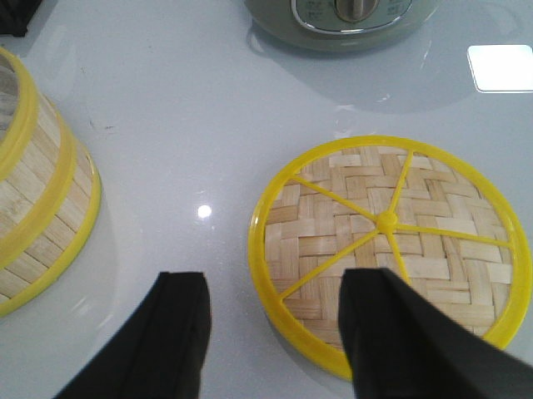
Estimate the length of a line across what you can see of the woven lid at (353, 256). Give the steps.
Real span ≈ 22.1 cm
Endpoints: (252, 276), (518, 224)
Span in the image = sqrt((518 - 252)^2 + (276 - 224)^2) = 271 px
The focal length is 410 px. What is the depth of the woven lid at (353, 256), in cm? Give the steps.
Distance = focal length * real span / span in the image = 410 * 22.1 / 271 = 33.4 cm
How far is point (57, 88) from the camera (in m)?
0.508
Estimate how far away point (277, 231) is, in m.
0.349
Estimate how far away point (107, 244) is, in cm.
38.3
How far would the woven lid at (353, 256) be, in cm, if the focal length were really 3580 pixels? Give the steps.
Distance = focal length * real span / span in the image = 3580 * 22.1 / 271 = 291.9 cm
